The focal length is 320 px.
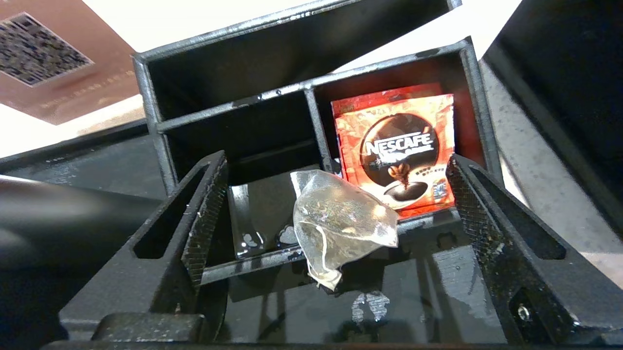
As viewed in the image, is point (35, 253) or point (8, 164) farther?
point (8, 164)

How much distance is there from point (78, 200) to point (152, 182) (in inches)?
4.10

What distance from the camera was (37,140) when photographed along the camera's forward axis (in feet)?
0.816

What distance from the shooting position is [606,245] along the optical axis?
0.201m

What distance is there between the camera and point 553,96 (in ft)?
0.672

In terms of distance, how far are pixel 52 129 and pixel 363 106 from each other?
0.248 metres

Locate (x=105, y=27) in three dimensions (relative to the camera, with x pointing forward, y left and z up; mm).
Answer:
(184, 123, 89)

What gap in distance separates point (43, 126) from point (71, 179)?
0.172ft

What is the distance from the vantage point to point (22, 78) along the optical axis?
0.645 feet

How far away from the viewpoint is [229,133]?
6.95 inches

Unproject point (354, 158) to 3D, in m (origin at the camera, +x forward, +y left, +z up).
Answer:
(0.177, -0.022, 0.011)

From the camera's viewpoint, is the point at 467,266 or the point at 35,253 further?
the point at 467,266

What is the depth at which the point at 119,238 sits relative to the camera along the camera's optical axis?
0.458ft

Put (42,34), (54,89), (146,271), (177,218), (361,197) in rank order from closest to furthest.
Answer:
(146,271) < (177,218) < (361,197) < (42,34) < (54,89)

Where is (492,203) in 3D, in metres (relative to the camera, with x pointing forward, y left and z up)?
(0.089, -0.051, -0.007)

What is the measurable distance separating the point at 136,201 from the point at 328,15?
0.149 meters

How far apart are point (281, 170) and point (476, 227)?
14.4cm

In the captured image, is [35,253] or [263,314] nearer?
[35,253]

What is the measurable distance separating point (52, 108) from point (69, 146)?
0.029 meters

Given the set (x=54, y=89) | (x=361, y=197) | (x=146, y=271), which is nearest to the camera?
(x=146, y=271)

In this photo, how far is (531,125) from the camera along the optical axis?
21.7 centimetres

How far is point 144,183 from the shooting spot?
9.24 inches

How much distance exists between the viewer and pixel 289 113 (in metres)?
0.171
